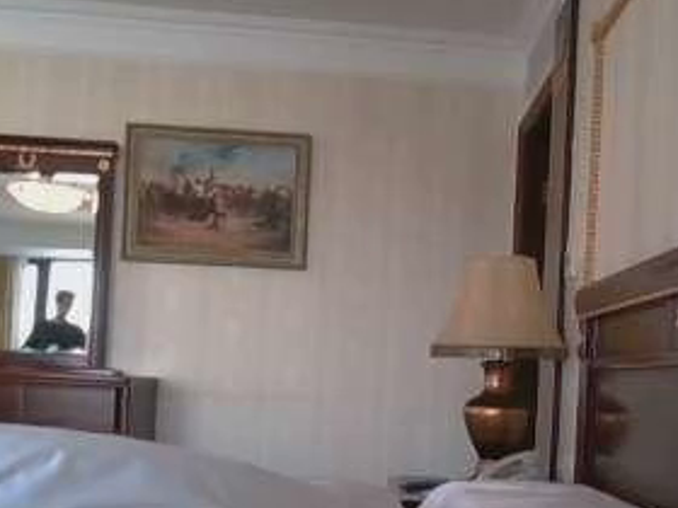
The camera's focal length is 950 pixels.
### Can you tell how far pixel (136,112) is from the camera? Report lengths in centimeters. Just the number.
437.9

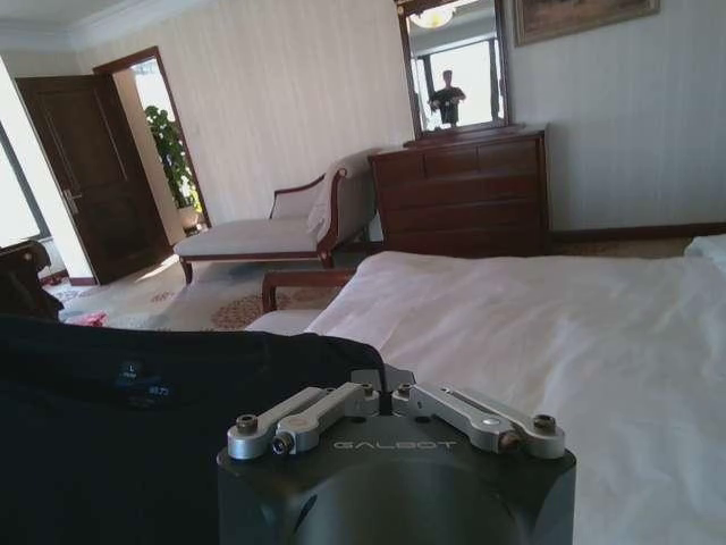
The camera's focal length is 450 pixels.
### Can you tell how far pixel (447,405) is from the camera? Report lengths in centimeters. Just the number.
14.3

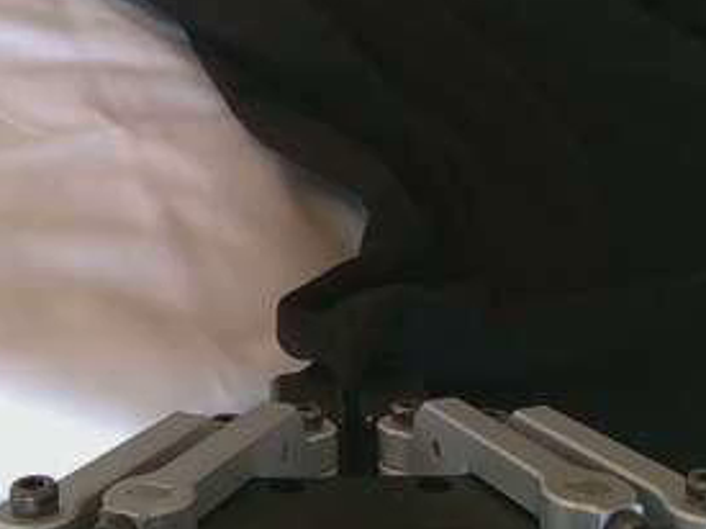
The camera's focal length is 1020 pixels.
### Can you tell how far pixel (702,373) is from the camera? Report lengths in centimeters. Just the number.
29.3

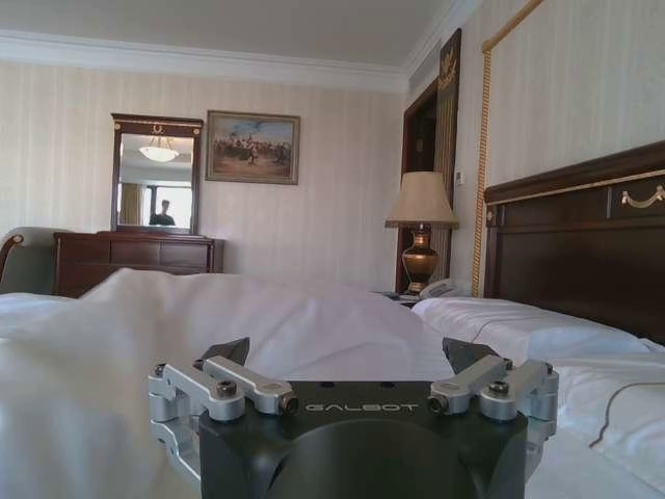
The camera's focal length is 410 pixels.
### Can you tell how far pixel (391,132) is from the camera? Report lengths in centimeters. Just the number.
363.7

